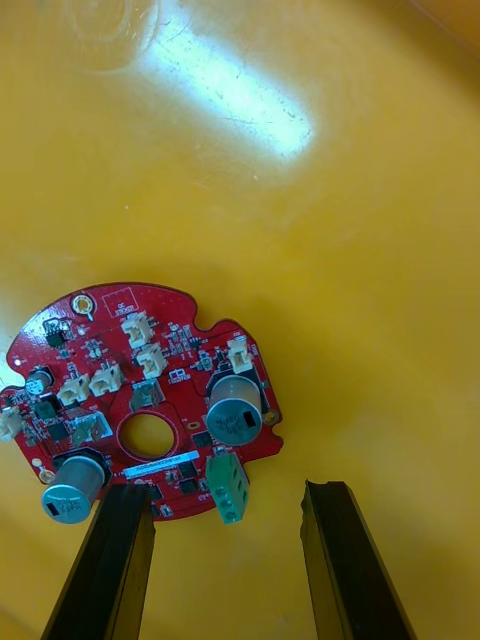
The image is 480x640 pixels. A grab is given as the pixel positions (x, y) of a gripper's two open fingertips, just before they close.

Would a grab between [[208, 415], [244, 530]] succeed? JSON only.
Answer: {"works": false, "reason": "blocked"}

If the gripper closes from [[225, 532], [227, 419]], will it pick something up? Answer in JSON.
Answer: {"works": false, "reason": "blocked"}

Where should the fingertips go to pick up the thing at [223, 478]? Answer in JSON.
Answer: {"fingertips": [[187, 493], [272, 463]]}

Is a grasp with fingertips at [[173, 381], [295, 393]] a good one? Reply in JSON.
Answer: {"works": true}

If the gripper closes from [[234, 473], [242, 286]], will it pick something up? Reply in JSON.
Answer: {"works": false, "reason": "blocked"}

